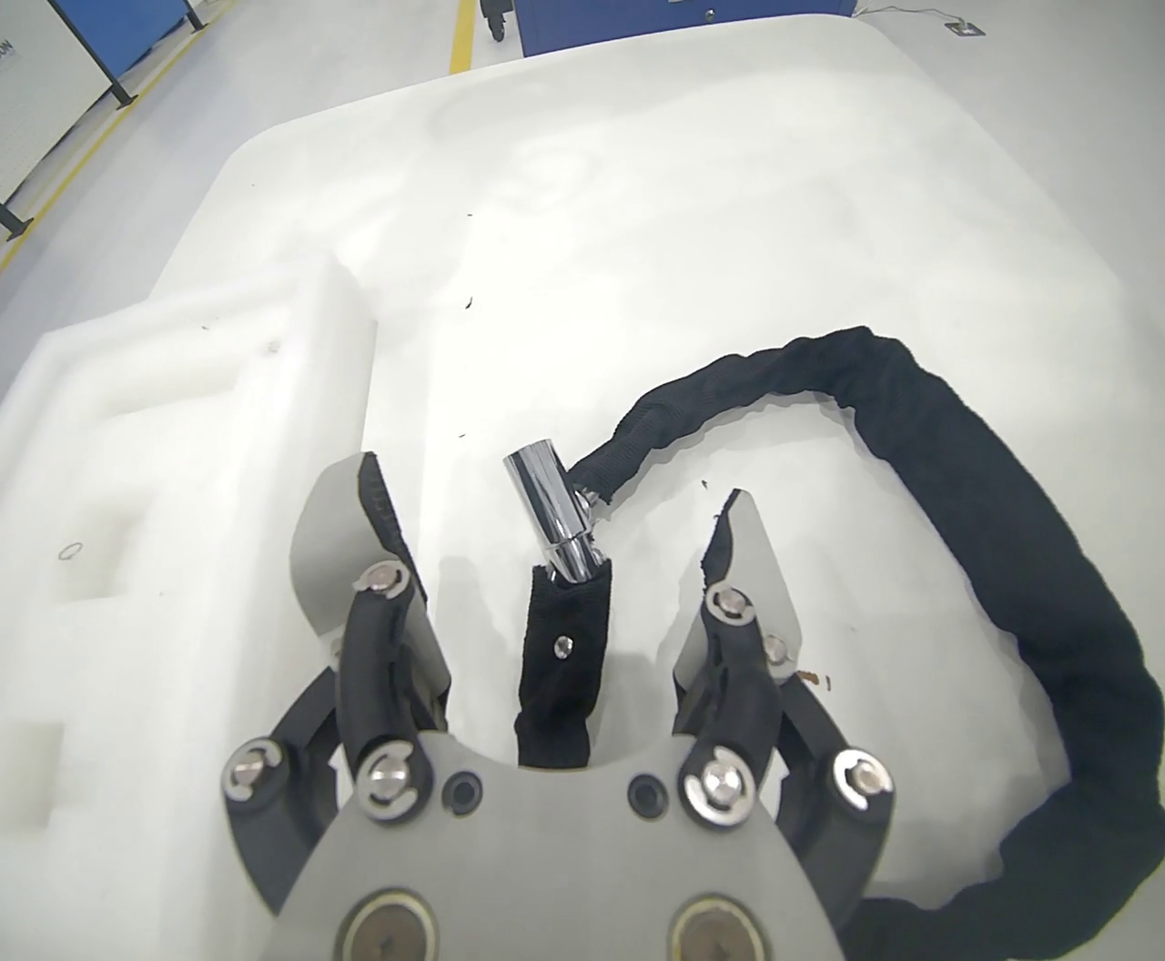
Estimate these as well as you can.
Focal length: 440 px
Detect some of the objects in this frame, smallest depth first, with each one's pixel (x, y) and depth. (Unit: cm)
white foam block: [160, 460], 19.5 cm
white foam block: [541, 245], 26.4 cm
blue cabinet: [545, 25], 72.5 cm

